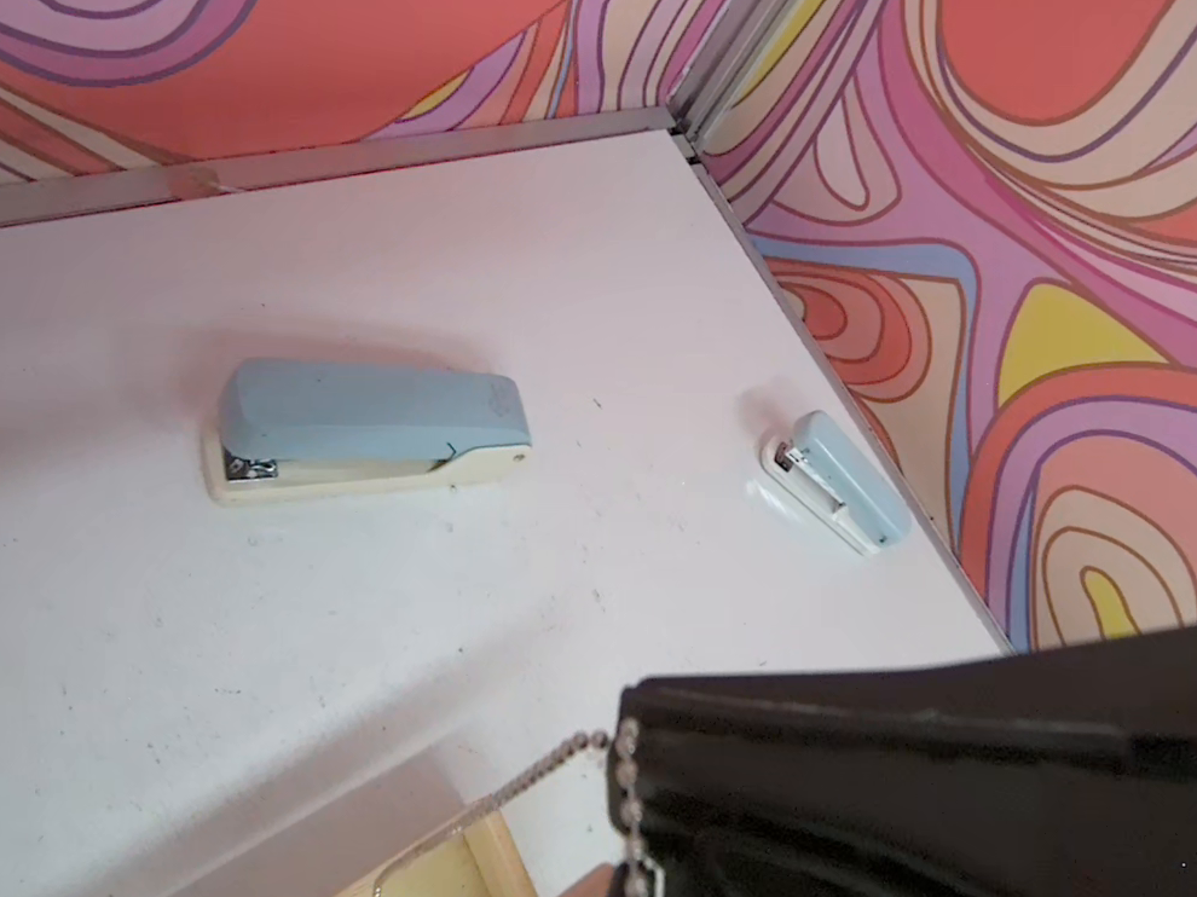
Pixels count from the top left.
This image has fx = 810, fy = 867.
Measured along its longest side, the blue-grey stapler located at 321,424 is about 14.2cm.
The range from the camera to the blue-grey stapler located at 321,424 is 34.8cm.
